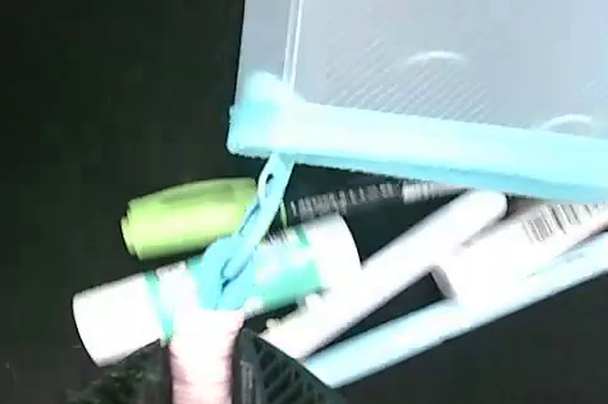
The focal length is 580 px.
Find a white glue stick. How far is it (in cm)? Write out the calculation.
Position in the image: (519, 247)
Edge pixels: (519, 213), (548, 262)
Span in pixels = sqrt((548 - 519)^2 + (262 - 213)^2) = 57 px
True span ≈ 1.9 cm
Depth = focal length * true span / span in pixels = 580 * 1.9 / 57 = 19.3 cm
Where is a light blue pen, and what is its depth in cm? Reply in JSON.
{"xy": [442, 321], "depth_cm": 18.5}
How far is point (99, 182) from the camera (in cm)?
17.2
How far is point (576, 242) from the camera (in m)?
0.185
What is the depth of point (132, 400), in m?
0.108
